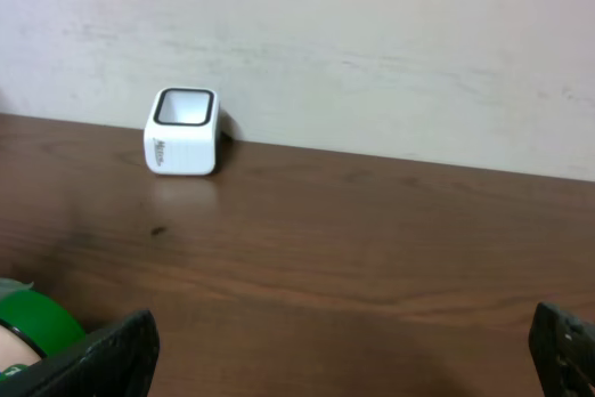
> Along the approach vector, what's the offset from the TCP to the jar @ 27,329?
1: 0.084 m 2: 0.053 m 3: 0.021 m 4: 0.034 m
1: 0.084 m
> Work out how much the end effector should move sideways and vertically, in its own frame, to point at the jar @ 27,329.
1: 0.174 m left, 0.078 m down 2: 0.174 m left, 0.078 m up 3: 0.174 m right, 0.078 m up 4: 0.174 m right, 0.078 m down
1: 0.174 m left, 0.078 m down
